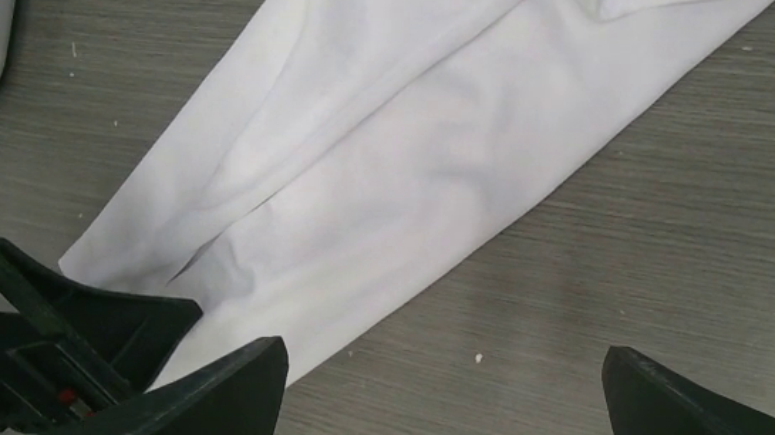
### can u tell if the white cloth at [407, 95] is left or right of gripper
left

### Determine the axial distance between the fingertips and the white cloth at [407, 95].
around 20.5 cm

